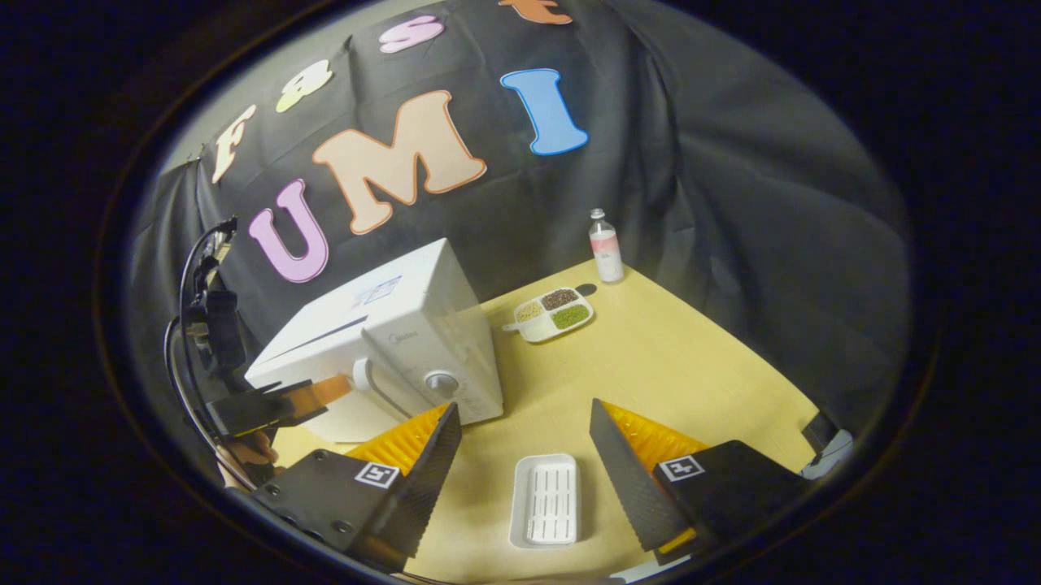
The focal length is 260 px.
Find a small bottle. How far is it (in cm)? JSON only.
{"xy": [602, 232], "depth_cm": 52.5}
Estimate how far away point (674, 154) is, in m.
0.574
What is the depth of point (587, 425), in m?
0.309
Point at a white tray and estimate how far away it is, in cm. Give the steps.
Pixel: (537, 330)
Edge pixels: (512, 330), (585, 300)
Apparent size = sqrt((585 - 512)**2 + (330 - 300)**2) = 79 px
Real size ~ 17.2 cm
Depth = focal length * real size / apparent size = 260 * 17.2 / 79 = 56.6 cm
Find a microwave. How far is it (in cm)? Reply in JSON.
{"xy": [392, 331], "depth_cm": 24.5}
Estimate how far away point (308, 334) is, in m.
0.279
